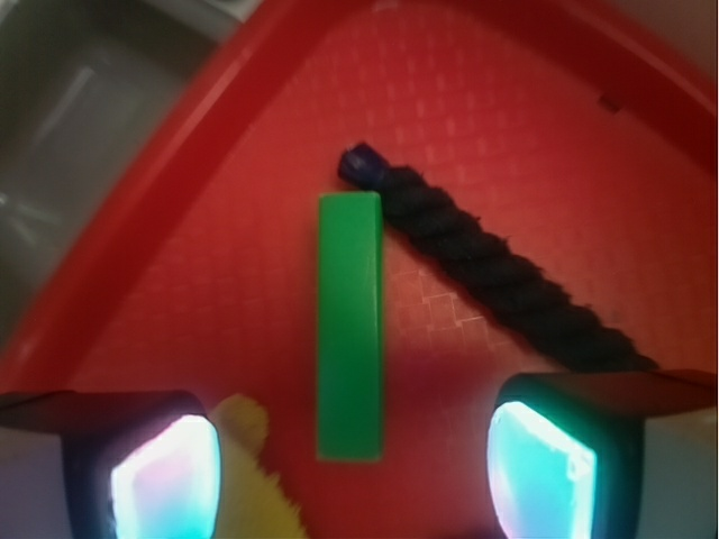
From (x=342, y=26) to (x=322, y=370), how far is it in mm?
116

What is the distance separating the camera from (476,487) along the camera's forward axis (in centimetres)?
10.4

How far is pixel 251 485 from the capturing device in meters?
0.089

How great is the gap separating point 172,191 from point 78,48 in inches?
5.87

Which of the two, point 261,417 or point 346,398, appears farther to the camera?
point 261,417

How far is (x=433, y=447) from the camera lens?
10.7 cm

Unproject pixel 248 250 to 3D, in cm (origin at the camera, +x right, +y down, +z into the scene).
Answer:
(-3.0, -0.8, 12.0)

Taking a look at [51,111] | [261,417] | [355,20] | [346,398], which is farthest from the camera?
[51,111]

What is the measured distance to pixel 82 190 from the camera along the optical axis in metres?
0.187

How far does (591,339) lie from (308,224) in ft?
0.288

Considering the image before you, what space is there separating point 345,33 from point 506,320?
0.359 ft

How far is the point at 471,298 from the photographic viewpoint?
11.0 cm

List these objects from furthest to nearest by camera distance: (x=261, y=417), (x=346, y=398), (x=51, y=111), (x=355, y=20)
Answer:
(x=51, y=111) → (x=355, y=20) → (x=261, y=417) → (x=346, y=398)

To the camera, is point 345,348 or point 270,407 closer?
point 345,348

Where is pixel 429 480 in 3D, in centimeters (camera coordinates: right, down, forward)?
(2.6, 6.0, 10.6)

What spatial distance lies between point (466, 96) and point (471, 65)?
0.45 inches

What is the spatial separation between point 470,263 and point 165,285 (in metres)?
0.096

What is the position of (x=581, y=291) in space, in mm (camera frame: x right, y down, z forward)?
(72, 5, 108)

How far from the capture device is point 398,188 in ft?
0.345

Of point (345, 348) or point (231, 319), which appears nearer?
point (345, 348)

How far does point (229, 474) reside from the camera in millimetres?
90

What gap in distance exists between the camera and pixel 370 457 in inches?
3.14

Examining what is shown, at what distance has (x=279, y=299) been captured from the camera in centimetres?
11.7
